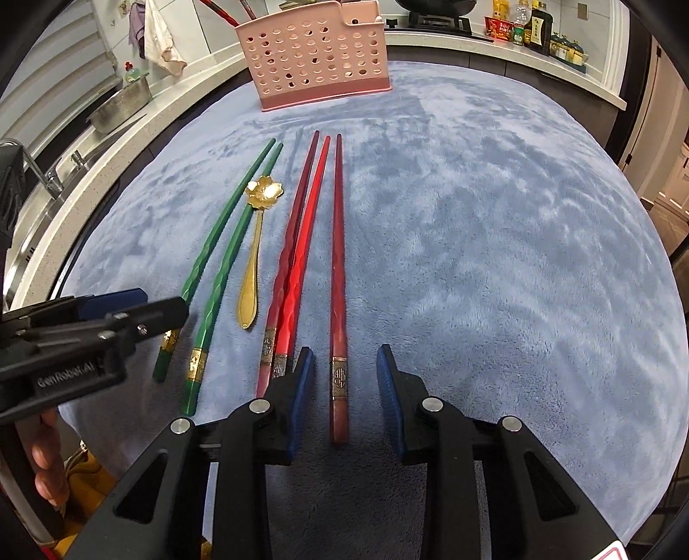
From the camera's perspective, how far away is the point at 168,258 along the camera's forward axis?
0.580ft

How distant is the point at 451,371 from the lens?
0.363 ft

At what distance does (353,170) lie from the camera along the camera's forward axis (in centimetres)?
19.0

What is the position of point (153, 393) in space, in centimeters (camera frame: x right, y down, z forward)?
(-12.0, 6.5, 12.5)

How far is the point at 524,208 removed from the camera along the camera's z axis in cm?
14.7

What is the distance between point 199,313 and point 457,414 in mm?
150

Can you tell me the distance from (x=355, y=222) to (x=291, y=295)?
0.06 meters

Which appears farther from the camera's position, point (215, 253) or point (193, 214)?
point (193, 214)

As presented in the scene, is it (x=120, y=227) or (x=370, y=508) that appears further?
(x=120, y=227)

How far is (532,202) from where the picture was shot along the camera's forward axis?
14.9 cm

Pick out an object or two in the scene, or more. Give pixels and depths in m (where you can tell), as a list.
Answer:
- tap (53, 187)
- lone dark red chopstick (338, 258): 0.150 m
- bright red chopstick (301, 258): 0.151 m

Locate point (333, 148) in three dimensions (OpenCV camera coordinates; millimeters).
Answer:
(-12, -123, 210)

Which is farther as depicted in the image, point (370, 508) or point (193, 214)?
point (193, 214)

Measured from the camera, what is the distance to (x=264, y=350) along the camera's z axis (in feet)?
0.42

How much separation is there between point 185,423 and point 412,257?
131 mm

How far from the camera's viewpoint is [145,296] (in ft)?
0.53

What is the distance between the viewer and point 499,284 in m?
0.13

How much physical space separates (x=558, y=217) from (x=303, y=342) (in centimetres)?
18.9
